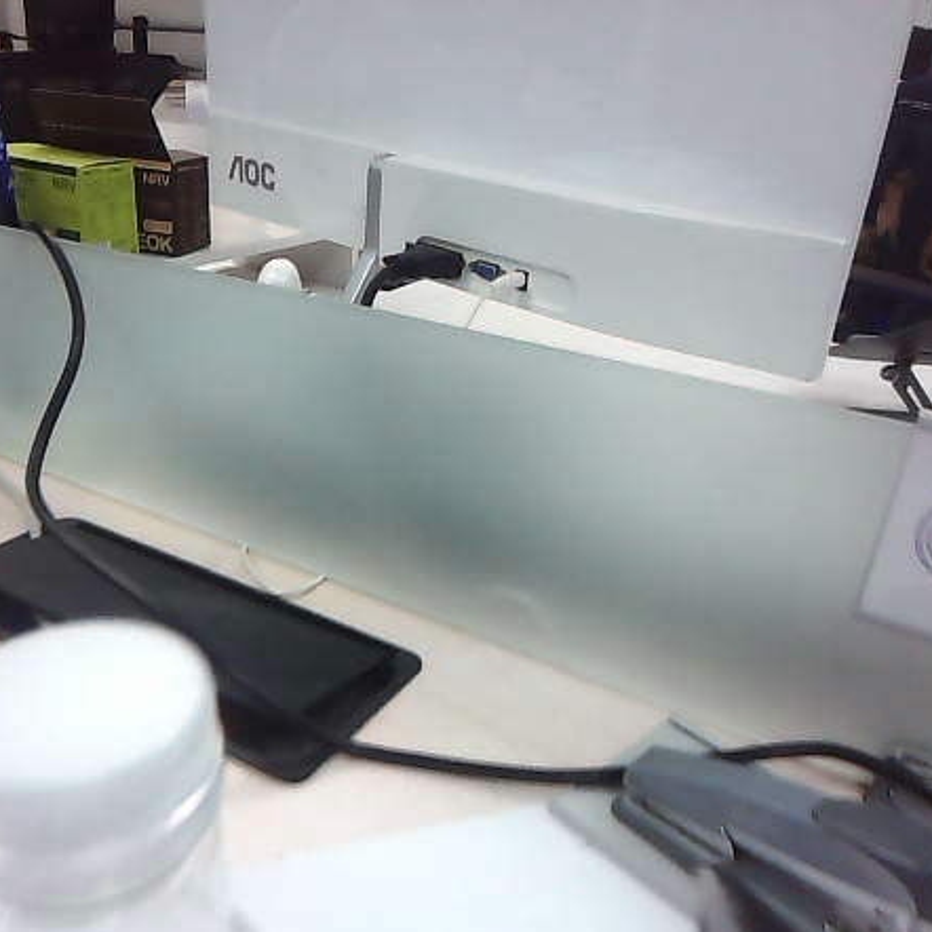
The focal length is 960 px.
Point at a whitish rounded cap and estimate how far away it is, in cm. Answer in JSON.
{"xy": [72, 743], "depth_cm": 13.6}
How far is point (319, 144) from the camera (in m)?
0.694
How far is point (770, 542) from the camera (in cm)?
40.8
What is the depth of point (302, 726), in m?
0.424
